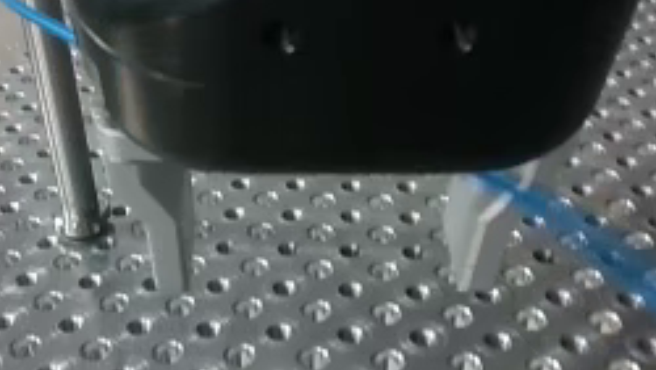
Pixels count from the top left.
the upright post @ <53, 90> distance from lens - 233 mm
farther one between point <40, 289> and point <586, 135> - Point <586, 135>
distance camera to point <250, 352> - 216 mm
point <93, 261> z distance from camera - 248 mm
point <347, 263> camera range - 249 mm
